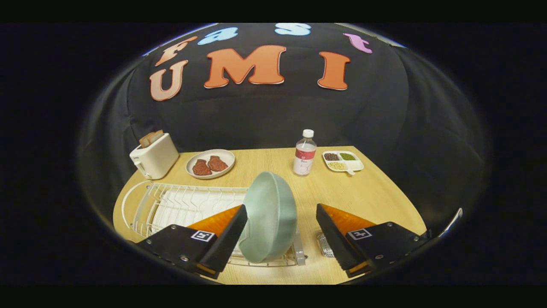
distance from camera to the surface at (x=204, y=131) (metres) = 0.605
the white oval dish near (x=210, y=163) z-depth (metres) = 0.473
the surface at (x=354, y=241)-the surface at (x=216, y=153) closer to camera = surface at (x=354, y=241)
